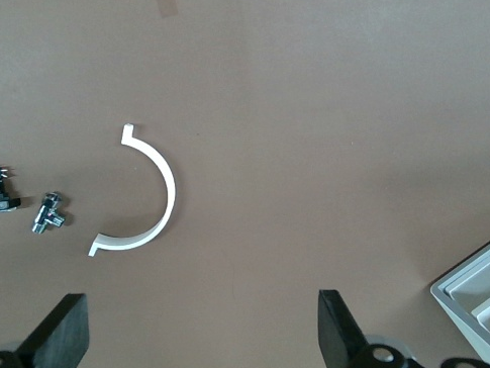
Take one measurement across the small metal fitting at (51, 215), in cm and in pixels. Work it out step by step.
Physical size ~ 3.5 cm
Edge pixels: (39, 210), (64, 220)
Size in pixels = sqrt((64 - 39)**2 + (220 - 210)**2) = 27 px
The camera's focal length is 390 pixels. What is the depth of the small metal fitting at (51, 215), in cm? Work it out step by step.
Depth = focal length * physical size / size in pixels = 390 * 3.5 / 27 = 50.6 cm
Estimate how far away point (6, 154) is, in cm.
54.2
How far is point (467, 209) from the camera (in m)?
0.576
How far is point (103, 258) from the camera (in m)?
0.573
